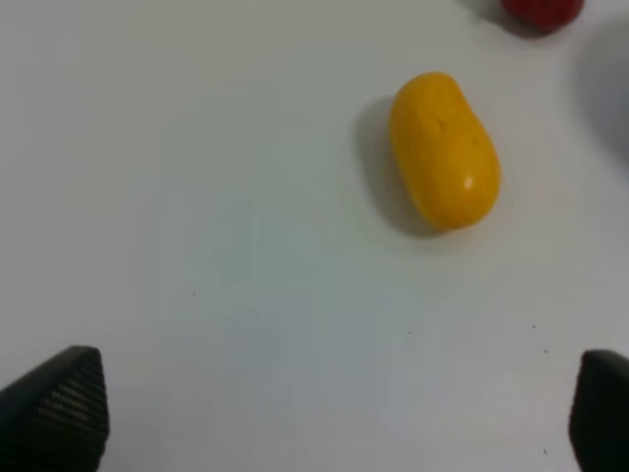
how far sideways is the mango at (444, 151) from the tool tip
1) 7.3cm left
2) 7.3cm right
2
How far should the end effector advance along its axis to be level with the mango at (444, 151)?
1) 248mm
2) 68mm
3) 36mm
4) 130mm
1
